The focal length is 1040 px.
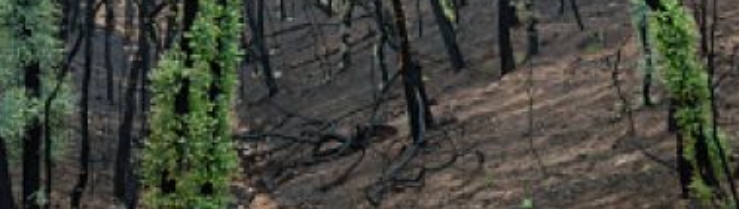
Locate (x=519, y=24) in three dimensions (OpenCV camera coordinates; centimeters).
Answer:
(441, -236, 3128)

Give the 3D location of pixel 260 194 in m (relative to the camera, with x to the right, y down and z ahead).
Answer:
(-2.45, 2.01, 23.23)

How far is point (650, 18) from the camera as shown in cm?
1263

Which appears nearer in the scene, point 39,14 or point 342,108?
point 39,14

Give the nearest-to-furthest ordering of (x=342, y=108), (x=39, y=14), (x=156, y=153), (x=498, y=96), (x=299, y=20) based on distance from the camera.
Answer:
(x=156, y=153), (x=39, y=14), (x=498, y=96), (x=342, y=108), (x=299, y=20)

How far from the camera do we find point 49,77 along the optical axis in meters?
14.3

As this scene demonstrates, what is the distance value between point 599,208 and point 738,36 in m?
9.08

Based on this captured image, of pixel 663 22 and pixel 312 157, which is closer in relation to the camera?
pixel 663 22

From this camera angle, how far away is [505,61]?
2632 cm

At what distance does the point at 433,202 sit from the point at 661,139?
4.08 meters

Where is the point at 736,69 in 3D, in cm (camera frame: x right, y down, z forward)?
(686, -65, 2013)

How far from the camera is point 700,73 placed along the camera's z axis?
12.4m

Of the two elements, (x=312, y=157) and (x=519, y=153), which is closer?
(x=519, y=153)

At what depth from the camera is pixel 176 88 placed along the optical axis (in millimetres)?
10916

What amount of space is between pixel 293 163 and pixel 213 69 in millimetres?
13691

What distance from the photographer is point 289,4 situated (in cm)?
5168

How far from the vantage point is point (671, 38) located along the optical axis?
1247 centimetres

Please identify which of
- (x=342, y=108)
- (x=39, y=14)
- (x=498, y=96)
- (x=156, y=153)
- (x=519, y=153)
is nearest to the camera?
(x=156, y=153)

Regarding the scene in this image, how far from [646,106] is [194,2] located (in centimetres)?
1160

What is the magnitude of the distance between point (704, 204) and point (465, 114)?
11.3 metres

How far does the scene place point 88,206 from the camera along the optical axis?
20552 millimetres

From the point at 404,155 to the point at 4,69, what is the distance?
10.4m

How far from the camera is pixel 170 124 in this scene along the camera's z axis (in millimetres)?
10964
